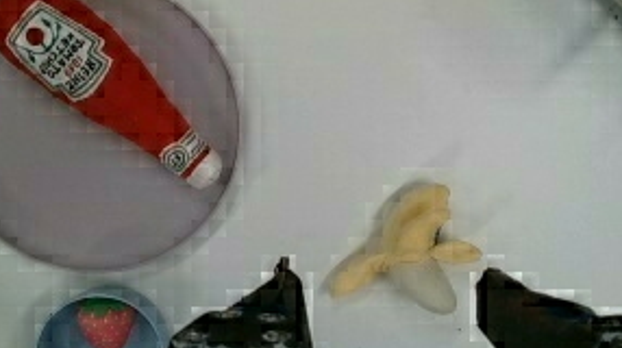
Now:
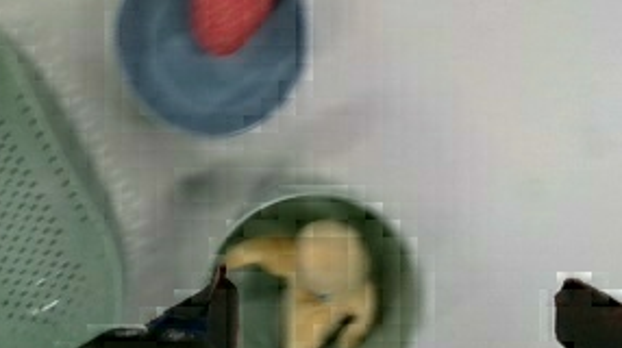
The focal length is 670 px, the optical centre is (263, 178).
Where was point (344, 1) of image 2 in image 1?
out of view
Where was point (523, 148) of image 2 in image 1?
out of view
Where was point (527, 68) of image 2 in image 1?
out of view
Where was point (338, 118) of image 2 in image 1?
out of view
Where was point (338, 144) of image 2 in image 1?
out of view
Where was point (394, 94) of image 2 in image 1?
out of view
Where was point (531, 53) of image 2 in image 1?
out of view
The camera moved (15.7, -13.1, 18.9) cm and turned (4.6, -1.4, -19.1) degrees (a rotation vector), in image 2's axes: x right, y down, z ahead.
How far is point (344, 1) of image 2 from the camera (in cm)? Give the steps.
In image 1: out of view, so can't triangulate
Depth by eye ≈ 44.3 cm
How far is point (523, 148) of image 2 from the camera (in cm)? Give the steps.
In image 1: out of view, so can't triangulate
Depth by eye ≈ 43.4 cm
